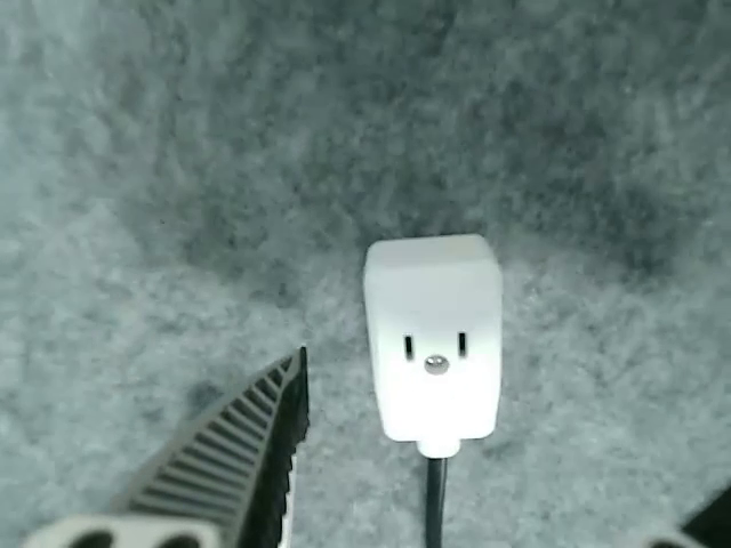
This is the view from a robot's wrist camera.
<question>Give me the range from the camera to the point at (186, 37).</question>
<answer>12 centimetres</answer>
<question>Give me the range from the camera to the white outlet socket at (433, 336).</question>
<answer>12 centimetres</answer>
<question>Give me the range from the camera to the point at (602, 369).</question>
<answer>14 centimetres</answer>
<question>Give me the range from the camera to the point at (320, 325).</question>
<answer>14 centimetres</answer>
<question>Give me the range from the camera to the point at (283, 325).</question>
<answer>14 centimetres</answer>
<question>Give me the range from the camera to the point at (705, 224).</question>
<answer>13 centimetres</answer>
